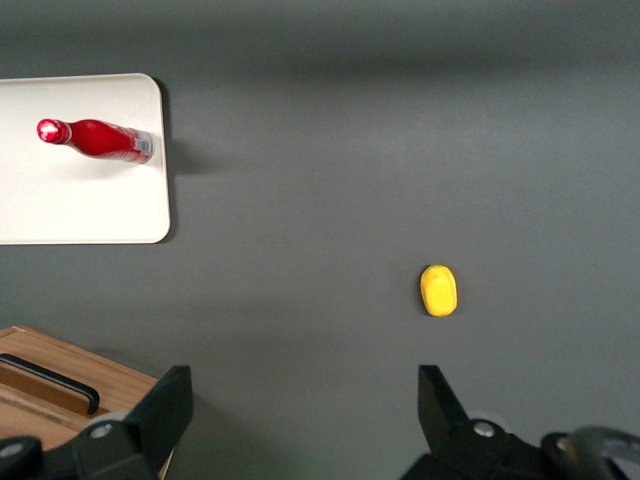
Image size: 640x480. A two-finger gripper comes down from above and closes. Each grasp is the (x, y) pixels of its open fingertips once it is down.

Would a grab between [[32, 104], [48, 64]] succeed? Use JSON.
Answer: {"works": false, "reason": "misses"}

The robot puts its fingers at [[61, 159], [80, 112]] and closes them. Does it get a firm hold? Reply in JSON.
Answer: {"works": true}

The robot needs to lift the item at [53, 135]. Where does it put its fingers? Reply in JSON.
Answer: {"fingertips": [[73, 156], [77, 115]]}

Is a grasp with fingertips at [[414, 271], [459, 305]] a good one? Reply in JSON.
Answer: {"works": true}

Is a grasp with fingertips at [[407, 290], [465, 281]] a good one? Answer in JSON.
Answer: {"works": true}

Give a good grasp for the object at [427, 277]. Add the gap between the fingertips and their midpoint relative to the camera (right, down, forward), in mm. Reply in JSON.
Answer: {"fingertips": [[413, 288], [459, 287]], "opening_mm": 69, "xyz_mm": [172, 74, 594]}

